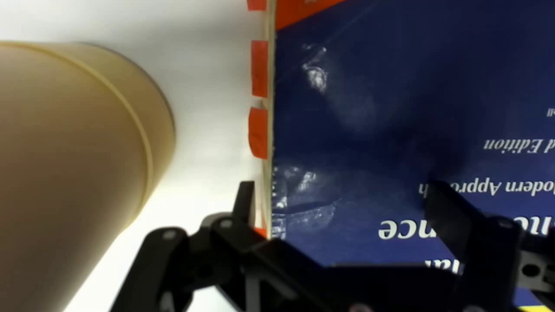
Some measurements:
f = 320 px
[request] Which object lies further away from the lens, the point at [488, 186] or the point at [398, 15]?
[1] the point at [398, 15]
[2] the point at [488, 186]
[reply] 2
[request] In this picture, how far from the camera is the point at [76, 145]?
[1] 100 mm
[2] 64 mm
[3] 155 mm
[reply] 1
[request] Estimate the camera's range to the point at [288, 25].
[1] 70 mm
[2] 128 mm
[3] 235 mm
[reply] 2
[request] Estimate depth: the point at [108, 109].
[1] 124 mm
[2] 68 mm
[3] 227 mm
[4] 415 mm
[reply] 1
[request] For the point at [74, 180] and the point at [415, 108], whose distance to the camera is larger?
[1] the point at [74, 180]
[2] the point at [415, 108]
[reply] 2
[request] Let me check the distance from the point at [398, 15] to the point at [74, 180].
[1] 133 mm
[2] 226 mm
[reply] 1
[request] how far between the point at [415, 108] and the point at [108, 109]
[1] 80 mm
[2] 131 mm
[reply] 2
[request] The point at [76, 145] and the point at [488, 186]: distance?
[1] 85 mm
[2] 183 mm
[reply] 2
